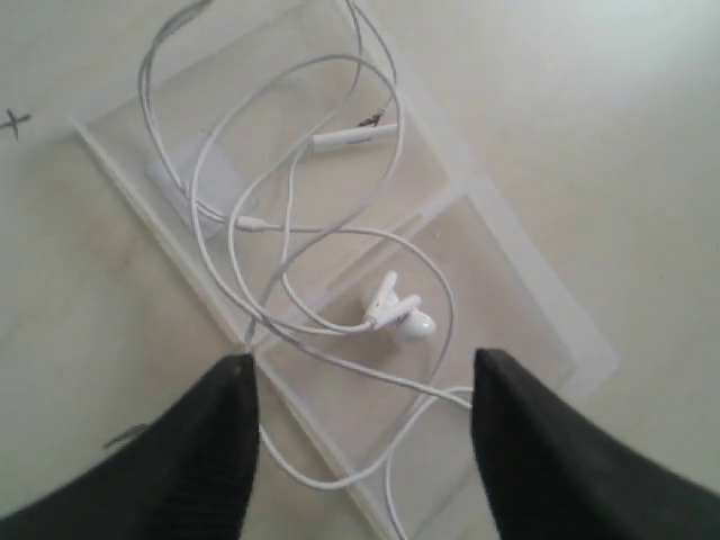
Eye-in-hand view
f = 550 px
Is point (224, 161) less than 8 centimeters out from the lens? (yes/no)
No.
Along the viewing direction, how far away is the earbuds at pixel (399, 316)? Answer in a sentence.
The distance between the camera and the earbuds at pixel (399, 316) comes out to 21.0 centimeters.
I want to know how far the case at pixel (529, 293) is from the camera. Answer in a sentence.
The image puts the case at pixel (529, 293) at a depth of 23.0 centimeters.
